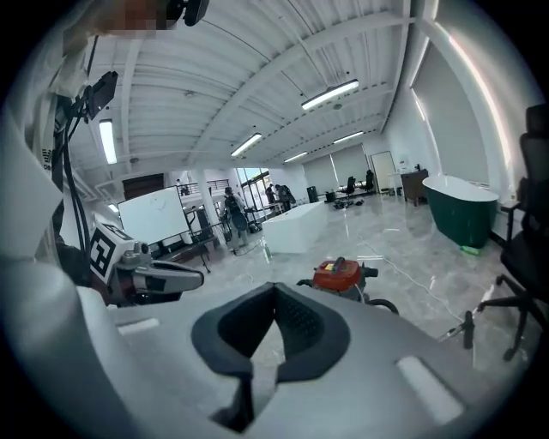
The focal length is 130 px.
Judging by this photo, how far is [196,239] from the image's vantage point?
3.608 m

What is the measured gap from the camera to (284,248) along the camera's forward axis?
2.123 m

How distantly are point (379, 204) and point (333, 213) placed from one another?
148.1 centimetres

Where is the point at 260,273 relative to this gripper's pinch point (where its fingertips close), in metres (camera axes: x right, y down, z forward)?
(-0.210, 0.712, 1.600)

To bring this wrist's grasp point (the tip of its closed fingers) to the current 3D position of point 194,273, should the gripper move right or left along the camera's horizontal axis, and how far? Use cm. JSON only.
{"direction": "left", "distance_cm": 12.6}

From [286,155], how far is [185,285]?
6231 mm

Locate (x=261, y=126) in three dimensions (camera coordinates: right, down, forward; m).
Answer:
(-0.402, -2.491, 3.067)

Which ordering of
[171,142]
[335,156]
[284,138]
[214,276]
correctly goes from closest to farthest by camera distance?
1. [214,276]
2. [171,142]
3. [284,138]
4. [335,156]

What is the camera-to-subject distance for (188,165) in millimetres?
3346

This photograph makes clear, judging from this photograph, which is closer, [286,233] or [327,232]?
[286,233]

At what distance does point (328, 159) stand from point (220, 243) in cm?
582.7

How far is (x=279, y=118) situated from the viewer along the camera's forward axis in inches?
114.31

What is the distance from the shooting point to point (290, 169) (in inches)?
226.49

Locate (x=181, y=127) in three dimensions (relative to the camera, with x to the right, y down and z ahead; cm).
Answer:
(-198.1, -190.5, 201.1)

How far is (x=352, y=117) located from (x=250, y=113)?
3554 mm

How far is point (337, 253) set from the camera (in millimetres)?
1617

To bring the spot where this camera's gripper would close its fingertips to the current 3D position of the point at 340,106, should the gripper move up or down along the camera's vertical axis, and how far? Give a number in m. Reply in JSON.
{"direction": "up", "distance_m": 2.541}

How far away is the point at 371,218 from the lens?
243.5 centimetres

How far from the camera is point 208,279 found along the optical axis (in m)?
1.861

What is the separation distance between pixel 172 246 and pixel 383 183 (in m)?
8.589

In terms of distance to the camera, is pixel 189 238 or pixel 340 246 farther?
pixel 189 238

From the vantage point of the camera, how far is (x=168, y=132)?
1947mm

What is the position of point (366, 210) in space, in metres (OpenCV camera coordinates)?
(2.486, -0.209, 3.117)

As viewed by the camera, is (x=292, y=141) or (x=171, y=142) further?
(x=292, y=141)

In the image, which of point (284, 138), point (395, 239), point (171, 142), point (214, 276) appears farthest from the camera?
point (284, 138)

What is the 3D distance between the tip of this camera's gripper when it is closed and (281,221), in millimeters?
1902

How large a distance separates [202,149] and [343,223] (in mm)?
4011
